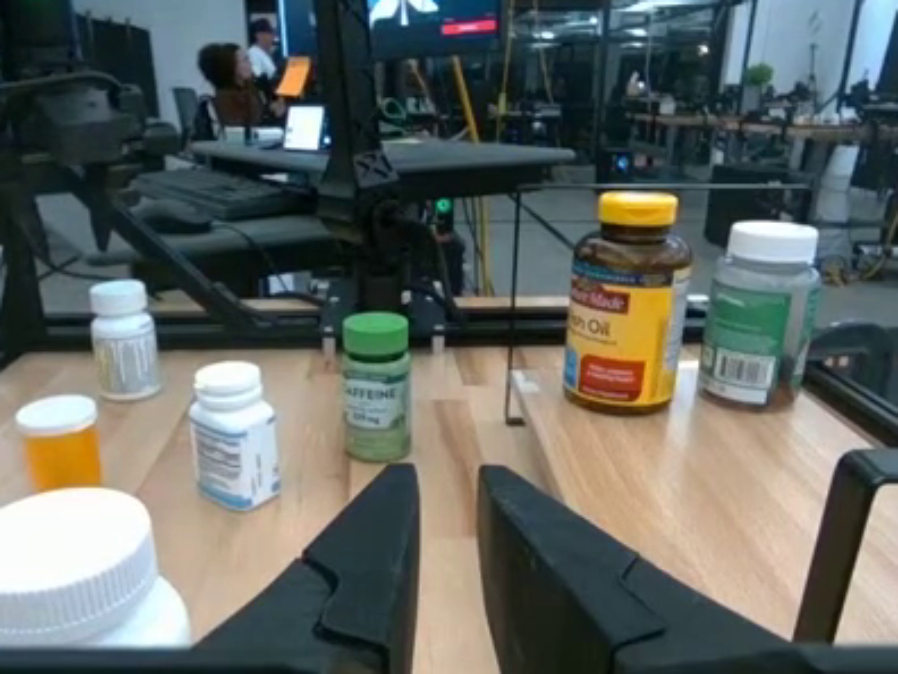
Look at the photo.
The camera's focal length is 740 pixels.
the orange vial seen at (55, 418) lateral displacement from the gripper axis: Left: 204 mm
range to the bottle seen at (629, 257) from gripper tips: 371 mm
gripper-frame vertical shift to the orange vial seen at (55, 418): Down: 125 mm
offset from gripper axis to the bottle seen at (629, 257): Right: 136 mm; down: 40 mm
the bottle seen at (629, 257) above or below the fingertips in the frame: Above
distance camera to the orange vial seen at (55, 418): 430 mm
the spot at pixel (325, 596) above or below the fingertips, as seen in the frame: Below
